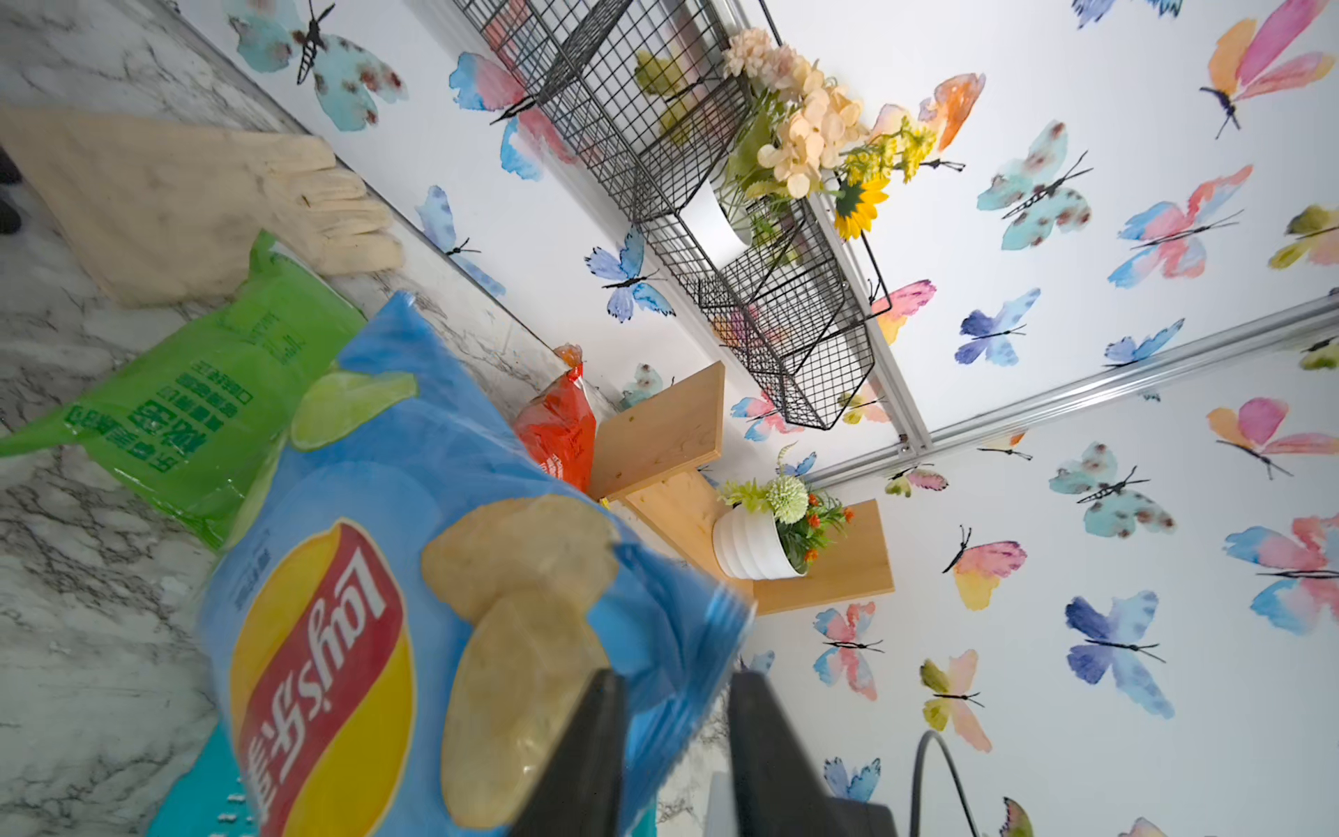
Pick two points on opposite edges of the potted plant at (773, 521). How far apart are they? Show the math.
Real size ≈ 17.9 cm
Edge pixels: (721, 568), (810, 488)
Apparent size = √((810 − 721)² + (568 − 488)²) = 120 px
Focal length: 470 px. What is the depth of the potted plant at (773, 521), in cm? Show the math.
Depth = focal length × real size / apparent size = 470 × 17.9 / 120 = 70.1 cm
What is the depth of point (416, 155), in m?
0.515
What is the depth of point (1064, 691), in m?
0.628
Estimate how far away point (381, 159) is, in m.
0.517
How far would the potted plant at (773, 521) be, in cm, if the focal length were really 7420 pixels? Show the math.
Depth = focal length × real size / apparent size = 7420 × 17.9 / 120 = 1106.8 cm
